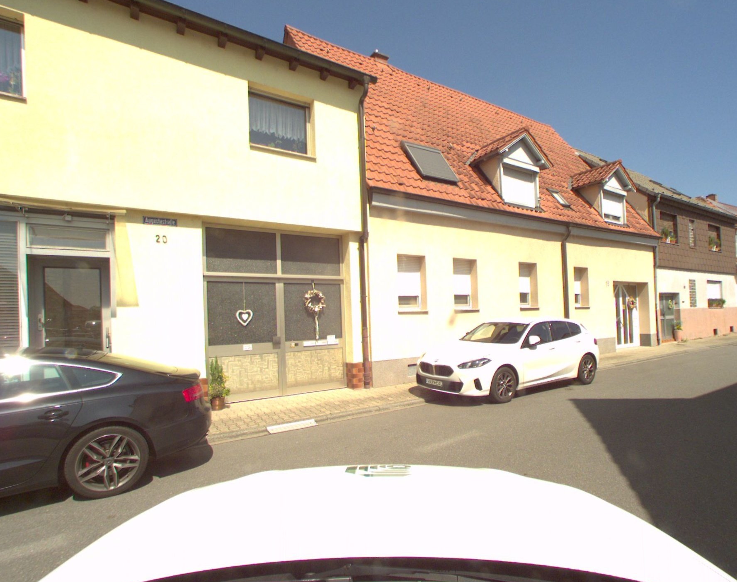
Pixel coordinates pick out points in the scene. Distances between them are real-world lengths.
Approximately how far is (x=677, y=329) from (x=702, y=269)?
3.80 metres

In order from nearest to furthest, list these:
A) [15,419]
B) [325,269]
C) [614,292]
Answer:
[15,419]
[325,269]
[614,292]

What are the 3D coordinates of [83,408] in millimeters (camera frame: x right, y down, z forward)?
(-2603, 1060, 3641)

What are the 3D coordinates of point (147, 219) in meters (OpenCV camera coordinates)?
(-3.59, -1.13, 6.63)

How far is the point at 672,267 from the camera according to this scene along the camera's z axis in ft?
55.2

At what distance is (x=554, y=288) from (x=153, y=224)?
10.8 metres

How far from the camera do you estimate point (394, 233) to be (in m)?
9.20

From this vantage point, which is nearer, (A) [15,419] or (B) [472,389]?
(A) [15,419]

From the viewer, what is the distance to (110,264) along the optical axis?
6.40 m

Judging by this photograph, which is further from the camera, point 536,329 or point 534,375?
point 536,329

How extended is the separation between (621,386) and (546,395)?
1846 millimetres

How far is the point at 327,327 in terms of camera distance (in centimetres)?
859

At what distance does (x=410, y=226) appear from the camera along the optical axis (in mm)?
9459

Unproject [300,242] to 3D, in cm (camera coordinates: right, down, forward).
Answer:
(-141, -98, 835)

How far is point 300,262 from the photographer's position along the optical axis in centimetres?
832

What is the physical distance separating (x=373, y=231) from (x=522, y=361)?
4.06 metres

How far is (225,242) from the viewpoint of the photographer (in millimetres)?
7546

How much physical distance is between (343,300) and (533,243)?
20.8 feet

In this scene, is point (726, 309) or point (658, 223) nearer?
point (658, 223)

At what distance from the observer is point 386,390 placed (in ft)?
27.4

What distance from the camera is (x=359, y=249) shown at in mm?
8722

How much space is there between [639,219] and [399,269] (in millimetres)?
11979

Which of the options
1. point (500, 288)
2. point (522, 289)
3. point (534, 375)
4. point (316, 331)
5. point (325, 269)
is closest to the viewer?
point (534, 375)
